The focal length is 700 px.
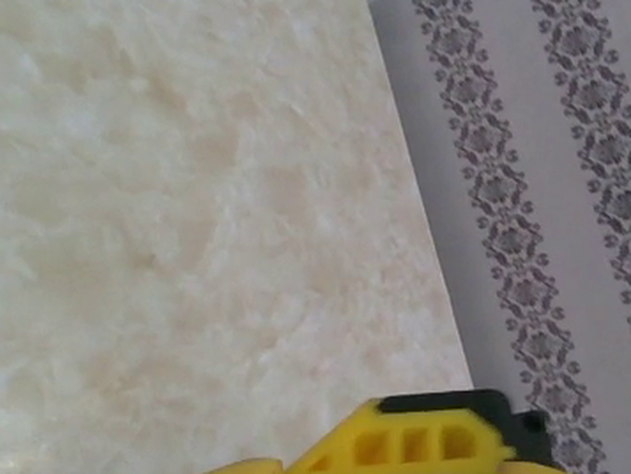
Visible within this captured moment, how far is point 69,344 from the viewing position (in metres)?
0.414

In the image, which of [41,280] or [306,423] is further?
[306,423]

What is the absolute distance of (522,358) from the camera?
2.470 ft

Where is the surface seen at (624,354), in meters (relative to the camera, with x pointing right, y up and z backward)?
(0.316, -0.120, -0.682)

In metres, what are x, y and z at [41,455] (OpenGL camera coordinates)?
(-0.145, -0.116, -0.383)

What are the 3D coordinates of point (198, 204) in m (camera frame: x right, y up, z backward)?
(-0.084, 0.024, -0.521)

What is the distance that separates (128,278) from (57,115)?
11.1cm

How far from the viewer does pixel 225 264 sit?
0.522 meters

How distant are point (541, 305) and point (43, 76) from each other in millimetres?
533

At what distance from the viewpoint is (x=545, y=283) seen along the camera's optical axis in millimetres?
733

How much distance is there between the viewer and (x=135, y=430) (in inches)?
16.83

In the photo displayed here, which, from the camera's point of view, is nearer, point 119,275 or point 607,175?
point 119,275

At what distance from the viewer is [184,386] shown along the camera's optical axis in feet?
1.525

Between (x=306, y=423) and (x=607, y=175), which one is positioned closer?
(x=306, y=423)

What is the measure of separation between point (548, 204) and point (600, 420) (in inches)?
9.20

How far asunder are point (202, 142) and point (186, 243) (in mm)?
86

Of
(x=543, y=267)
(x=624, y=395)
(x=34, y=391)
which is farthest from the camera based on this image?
(x=543, y=267)

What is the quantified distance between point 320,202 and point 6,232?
28.9 cm

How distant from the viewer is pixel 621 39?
670 millimetres

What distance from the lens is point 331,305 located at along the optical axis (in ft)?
1.973

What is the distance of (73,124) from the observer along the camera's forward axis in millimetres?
459

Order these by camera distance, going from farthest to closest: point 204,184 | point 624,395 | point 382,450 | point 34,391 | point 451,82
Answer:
point 451,82 > point 624,395 > point 204,184 > point 34,391 > point 382,450

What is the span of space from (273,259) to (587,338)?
0.361m
